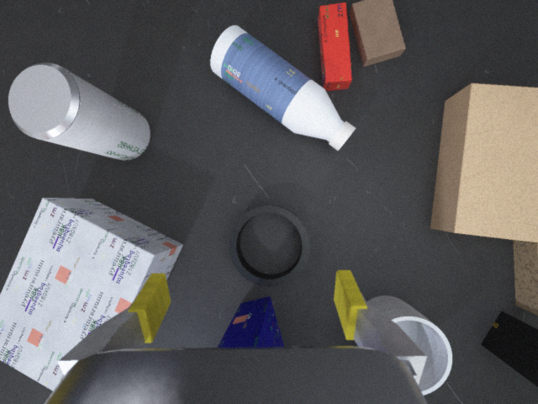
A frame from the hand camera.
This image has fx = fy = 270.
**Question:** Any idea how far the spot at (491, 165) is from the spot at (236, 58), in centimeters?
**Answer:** 28 centimetres

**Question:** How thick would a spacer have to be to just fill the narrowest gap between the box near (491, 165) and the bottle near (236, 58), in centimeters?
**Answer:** 10 centimetres

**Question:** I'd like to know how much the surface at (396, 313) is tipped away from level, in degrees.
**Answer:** 90 deg

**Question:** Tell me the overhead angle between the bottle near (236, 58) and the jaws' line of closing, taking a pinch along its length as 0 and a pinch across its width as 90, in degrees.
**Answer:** 39 deg

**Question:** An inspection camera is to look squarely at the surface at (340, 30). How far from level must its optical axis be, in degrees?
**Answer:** 90 deg

